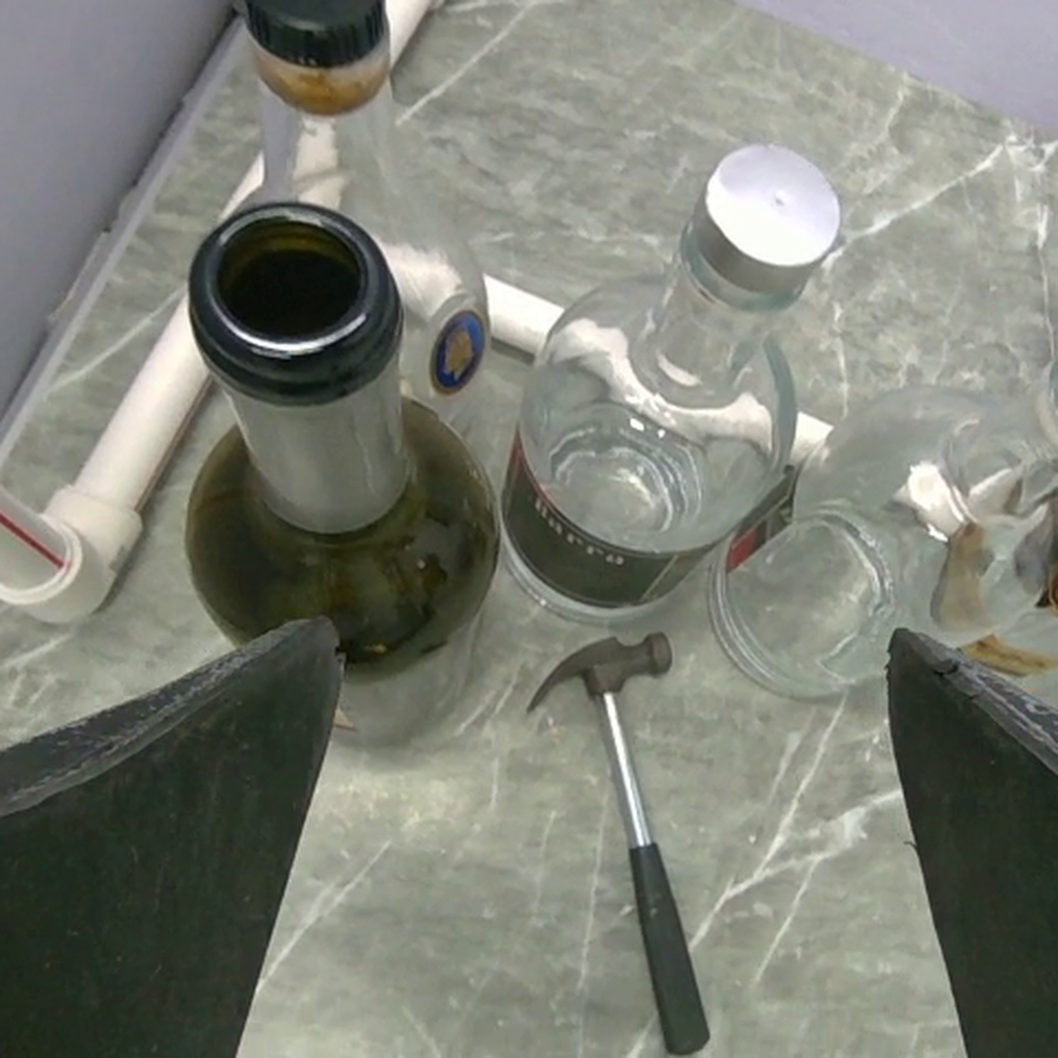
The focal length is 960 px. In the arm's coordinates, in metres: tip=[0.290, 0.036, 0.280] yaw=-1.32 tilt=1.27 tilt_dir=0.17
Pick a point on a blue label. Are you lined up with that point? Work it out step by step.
Blue label: at (461, 340)
Spot straight below the gripper: (476, 803)
Error right in the picture ≈ -0.027 m
Error up in the picture ≈ 0.126 m
Picture right, in the arm's axes = (cos(yaw), sin(yaw)) = (cos(-1.32), sin(-1.32)) = (0.248, -0.969)
Picture up, in the arm's axes = (-sin(yaw), cos(yaw)) = (0.969, 0.248)
Move = error right * picture right + error up * picture up = -0.027 * (0.248, -0.969) + 0.126 * (0.969, 0.248) = (0.115, 0.057) m
New position = tip + move = (0.290, 0.036) + (0.115, 0.057) = (0.405, 0.093) m
Length of the move = sqrt(0.115^2 + 0.057^2) = 0.128 m
Lined up (within 0.02 m)? 0.128 >= 0.02, so no
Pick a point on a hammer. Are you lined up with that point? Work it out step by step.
Hammer: at (602, 662)
Spot straight below the gripper: (476, 803)
Error right in the picture ≈ 0.047 m
Error up in the picture ≈ 0.058 m
Picture right, in the arm's axes = (cos(yaw), sin(yaw)) = (cos(-1.32), sin(-1.32)) = (0.248, -0.969)
Picture up, in the arm's axes = (-sin(yaw), cos(yaw)) = (0.969, 0.248)
Move = error right * picture right + error up * picture up = 0.047 * (0.248, -0.969) + 0.058 * (0.969, 0.248) = (0.068, -0.031) m
New position = tip + move = (0.290, 0.036) + (0.068, -0.031) = (0.358, 0.005) m
Length of the move = sqrt(0.068^2 + (-0.031)^2) = 0.075 m
Lined up (within 0.02 m)? 0.075 >= 0.02, so no
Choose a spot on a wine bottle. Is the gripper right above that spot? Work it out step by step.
Wine bottle: at (338, 516)
Spot straight below the gripper: (476, 803)
Error right in the picture ≈ -0.047 m
Error up in the picture ≈ 0.030 m
Picture right, in the arm's axes = (cos(yaw), sin(yaw)) = (cos(-1.32), sin(-1.32)) = (0.248, -0.969)
Picture up, in the arm's axes = (-sin(yaw), cos(yaw)) = (0.969, 0.248)
Move = error right * picture right + error up * picture up = -0.047 * (0.248, -0.969) + 0.030 * (0.969, 0.248) = (0.017, 0.053) m
New position = tip + move = (0.290, 0.036) + (0.017, 0.053) = (0.307, 0.089) m
Length of the move = sqrt(0.017^2 + 0.053^2) = 0.056 m
Lined up (within 0.02 m)? 0.056 >= 0.02, so no
